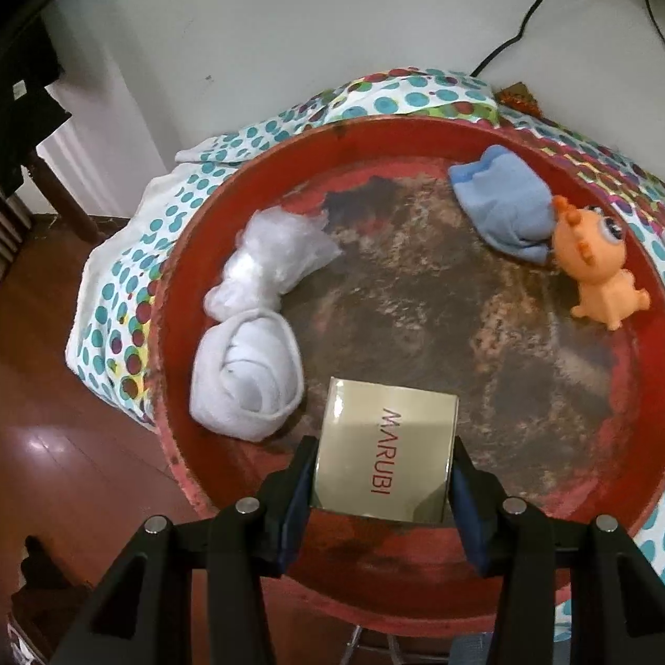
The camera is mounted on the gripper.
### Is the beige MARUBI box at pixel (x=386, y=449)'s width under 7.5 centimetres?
yes

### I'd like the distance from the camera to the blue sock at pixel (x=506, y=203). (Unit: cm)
17.5 centimetres

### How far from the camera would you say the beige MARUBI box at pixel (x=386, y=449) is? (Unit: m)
0.096 metres

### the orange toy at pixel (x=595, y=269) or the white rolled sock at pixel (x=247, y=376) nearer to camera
the white rolled sock

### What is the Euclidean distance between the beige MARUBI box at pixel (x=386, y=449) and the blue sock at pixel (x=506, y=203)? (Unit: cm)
16.7 centimetres

